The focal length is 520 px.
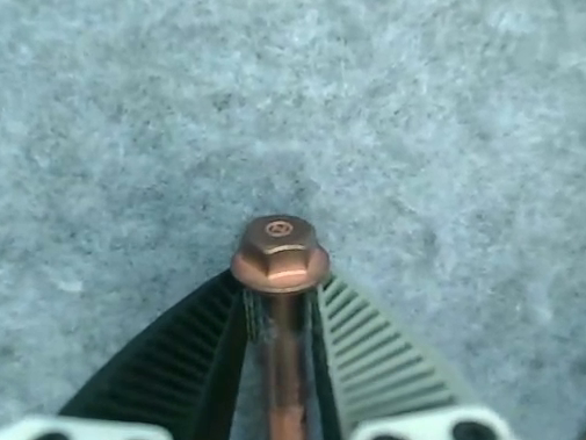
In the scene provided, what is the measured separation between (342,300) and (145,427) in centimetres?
4.6

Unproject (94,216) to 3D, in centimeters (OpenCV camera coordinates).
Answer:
(-4.3, -0.1, 11.4)

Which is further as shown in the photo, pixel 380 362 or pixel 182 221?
pixel 182 221

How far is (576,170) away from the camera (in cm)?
11.2

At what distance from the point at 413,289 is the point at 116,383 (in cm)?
6.8

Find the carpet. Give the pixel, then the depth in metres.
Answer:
[436, 94], 0.105 metres

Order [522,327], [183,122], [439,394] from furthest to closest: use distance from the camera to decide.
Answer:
[522,327]
[183,122]
[439,394]

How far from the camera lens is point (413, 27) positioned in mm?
100

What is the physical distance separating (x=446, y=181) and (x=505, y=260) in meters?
0.024

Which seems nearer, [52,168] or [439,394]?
[439,394]

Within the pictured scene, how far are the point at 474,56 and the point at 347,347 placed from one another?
62 mm

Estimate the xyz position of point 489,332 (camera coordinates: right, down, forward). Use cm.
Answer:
(4.7, 2.7, 12.8)

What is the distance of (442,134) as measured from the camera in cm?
10.9

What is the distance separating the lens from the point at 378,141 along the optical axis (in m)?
0.109

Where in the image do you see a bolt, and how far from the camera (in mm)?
(281, 257), 103 mm

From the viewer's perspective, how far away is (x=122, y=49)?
101 millimetres

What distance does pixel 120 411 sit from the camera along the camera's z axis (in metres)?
0.084

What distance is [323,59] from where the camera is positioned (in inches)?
4.02

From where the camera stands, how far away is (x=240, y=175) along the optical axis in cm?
11.1
